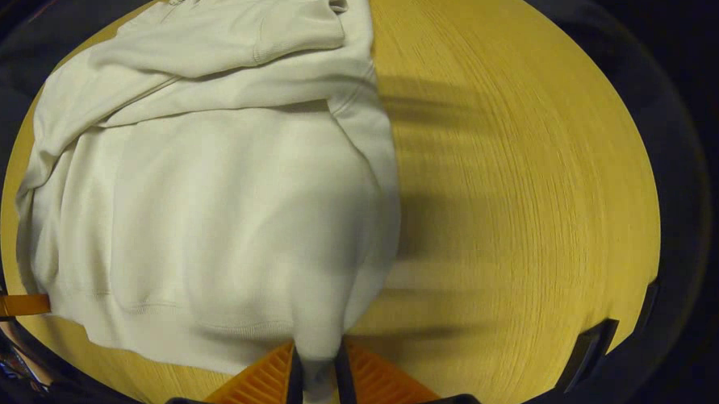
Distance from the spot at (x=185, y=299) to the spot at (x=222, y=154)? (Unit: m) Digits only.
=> 0.094
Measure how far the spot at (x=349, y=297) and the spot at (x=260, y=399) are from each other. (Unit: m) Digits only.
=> 0.068
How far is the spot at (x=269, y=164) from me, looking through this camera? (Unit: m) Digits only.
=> 0.125
